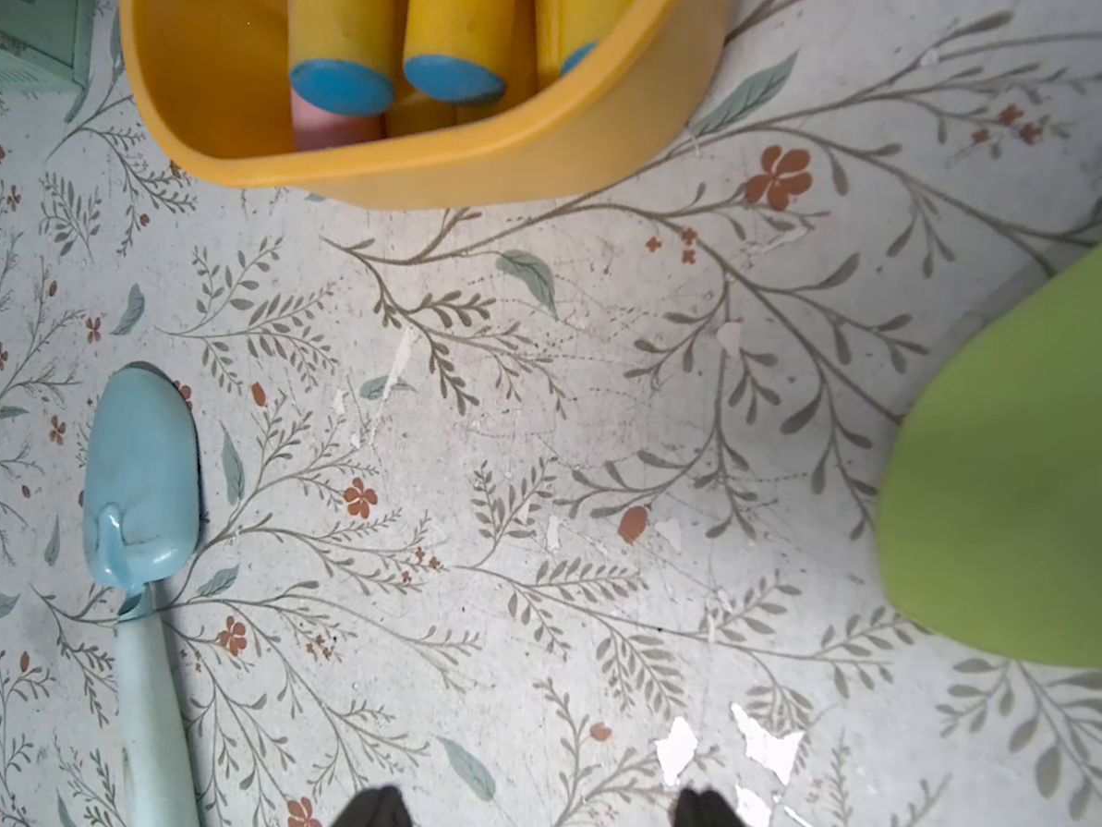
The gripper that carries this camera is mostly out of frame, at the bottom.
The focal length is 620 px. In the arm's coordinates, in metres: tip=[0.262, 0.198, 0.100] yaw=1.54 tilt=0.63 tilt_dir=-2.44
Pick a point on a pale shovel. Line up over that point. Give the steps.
Pale shovel: pixel (150, 466)
Spot straight below the gripper: (687, 654)
Error right in the image ≈ -0.223 m
Error up in the image ≈ 0.049 m
Image right, in the arm's axes = (cos(yaw), sin(yaw)) = (cos(1.54), sin(1.54)) = (0.031, 1.000)
Image up, in the arm's axes = (-sin(yaw), cos(yaw)) = (-1.000, 0.031)
Move = error right * image right + error up * image up = -0.223 * (0.031, 1.000) + 0.049 * (-1.000, 0.031) = (-0.056, -0.221) m
Goal = tip + move = (0.262, 0.198) + (-0.056, -0.221) = (0.206, -0.023) m
Length of the move = sqrt((-0.056)^2 + (-0.221)^2) = 0.228 m
Already lined up (within 0.02 m)? 0.228 >= 0.02, so no
